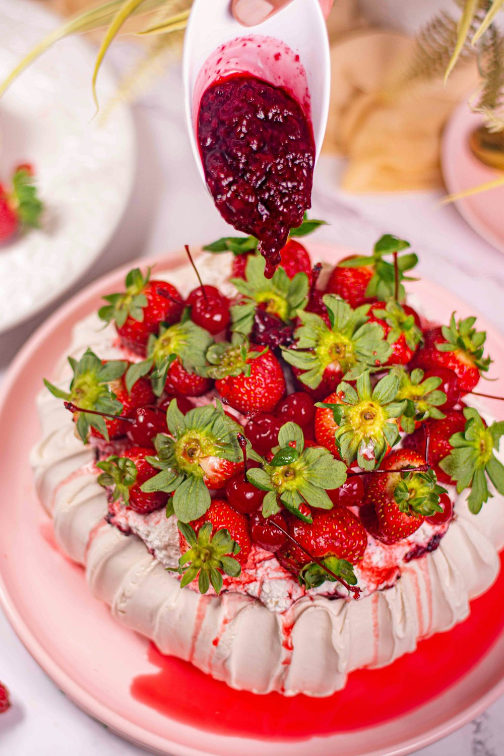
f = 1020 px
Find the depth of the red strawberry at (408, 498). Answer in a sentence.
The photo places the red strawberry at (408, 498) at a depth of 0.367 meters.

Which is closer to where the photo was taken from, the fresh strawberry at (196, 456) or the surface at (339, 106)? Answer in a sentence.
Between the fresh strawberry at (196, 456) and the surface at (339, 106), the one closer to the camera is the fresh strawberry at (196, 456).

Report the depth value at the green strawberry calyx at (253, 242). Answer in a sentence.
In this image, the depth of the green strawberry calyx at (253, 242) is roughly 0.421 meters.

What's the camera's distance to the maraschino cherry at (208, 305)? Answer in a sentence.
The maraschino cherry at (208, 305) has a depth from the camera of 0.408 meters.

